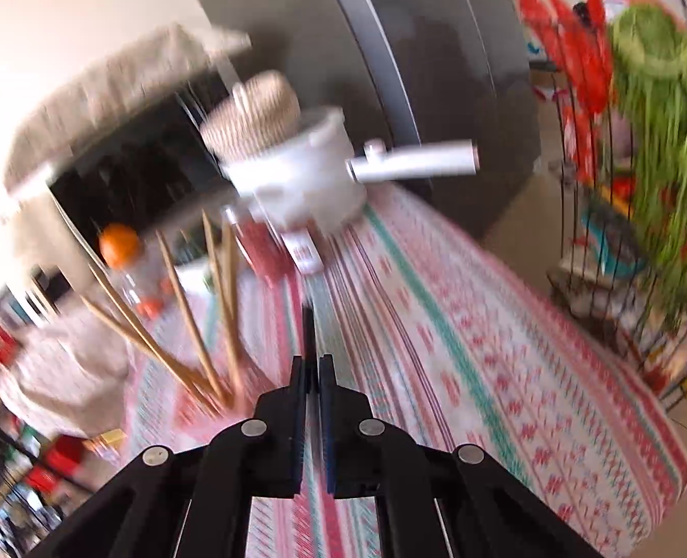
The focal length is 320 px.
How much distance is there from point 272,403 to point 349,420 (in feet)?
0.077

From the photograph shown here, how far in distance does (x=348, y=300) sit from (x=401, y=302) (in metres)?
0.074

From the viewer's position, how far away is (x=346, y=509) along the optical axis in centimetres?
21.5

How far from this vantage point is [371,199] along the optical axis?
59.5 cm

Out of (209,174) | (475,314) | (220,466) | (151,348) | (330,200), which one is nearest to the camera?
(220,466)

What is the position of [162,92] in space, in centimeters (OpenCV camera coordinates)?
(-36.2, -39.4, 49.1)

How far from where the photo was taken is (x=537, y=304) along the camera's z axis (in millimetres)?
299

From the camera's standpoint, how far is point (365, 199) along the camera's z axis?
0.562m

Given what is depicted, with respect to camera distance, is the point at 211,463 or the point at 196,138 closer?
the point at 211,463

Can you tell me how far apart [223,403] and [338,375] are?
0.129m

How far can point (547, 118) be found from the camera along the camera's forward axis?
143.0 cm

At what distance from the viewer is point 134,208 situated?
547 millimetres

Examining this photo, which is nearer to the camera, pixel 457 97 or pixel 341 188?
pixel 341 188

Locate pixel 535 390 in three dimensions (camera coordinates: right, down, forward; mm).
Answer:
(175, 96, 233)

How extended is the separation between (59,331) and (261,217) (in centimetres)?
57.8

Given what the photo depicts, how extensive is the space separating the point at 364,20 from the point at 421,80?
6.35 inches

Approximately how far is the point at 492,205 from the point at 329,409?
0.895m

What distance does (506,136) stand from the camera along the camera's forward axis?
0.788 m

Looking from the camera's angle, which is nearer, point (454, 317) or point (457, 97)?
point (454, 317)

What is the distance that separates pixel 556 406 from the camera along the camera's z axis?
0.692ft

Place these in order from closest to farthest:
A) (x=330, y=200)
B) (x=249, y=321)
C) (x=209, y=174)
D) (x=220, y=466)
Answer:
1. (x=220, y=466)
2. (x=249, y=321)
3. (x=330, y=200)
4. (x=209, y=174)

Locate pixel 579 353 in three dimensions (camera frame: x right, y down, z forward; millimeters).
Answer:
(230, 68, 236)

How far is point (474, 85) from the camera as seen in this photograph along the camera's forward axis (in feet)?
2.060
